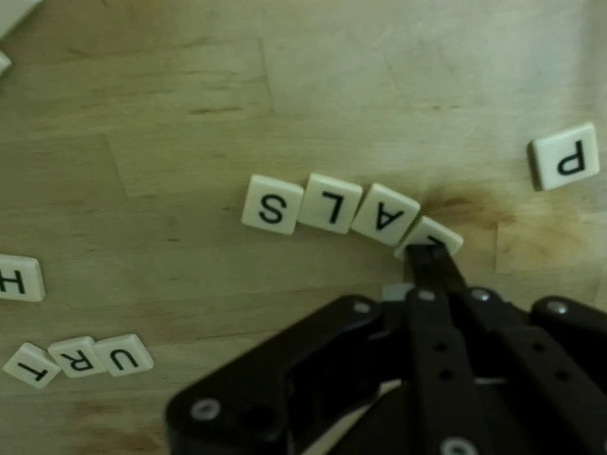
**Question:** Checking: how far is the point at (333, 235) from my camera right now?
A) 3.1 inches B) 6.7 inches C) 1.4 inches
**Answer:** B) 6.7 inches

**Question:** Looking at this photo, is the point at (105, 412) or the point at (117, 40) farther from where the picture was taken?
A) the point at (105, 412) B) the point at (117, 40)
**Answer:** A) the point at (105, 412)

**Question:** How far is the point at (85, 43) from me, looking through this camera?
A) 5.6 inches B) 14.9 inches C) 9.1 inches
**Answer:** A) 5.6 inches

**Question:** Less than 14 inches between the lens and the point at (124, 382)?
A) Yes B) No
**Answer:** A) Yes

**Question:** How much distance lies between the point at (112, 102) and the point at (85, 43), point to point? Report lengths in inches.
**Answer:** 0.7 inches

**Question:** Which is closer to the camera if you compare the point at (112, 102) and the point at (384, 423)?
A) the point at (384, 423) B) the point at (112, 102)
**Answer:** A) the point at (384, 423)

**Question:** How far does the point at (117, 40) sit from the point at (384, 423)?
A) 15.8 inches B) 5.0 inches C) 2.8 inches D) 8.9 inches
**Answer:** B) 5.0 inches

